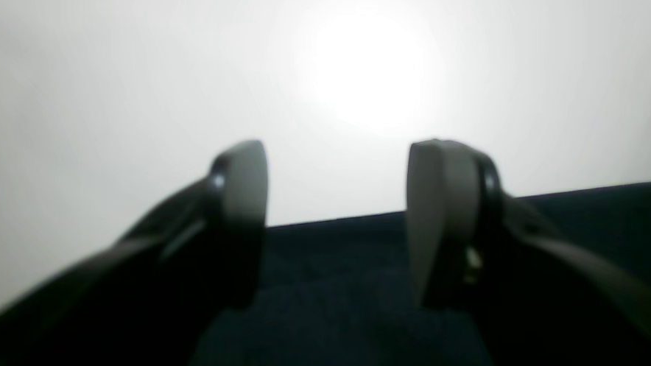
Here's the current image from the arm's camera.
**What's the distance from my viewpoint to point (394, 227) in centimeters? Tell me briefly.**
Somewhere near 21.0 centimetres.

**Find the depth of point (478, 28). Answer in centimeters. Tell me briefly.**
Close to 22.8 centimetres.

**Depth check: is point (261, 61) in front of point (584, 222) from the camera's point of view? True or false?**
false

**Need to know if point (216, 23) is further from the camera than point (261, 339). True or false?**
true

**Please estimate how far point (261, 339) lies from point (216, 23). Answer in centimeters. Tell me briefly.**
Around 19.1 centimetres, point to point.

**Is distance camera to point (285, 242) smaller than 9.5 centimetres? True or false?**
false

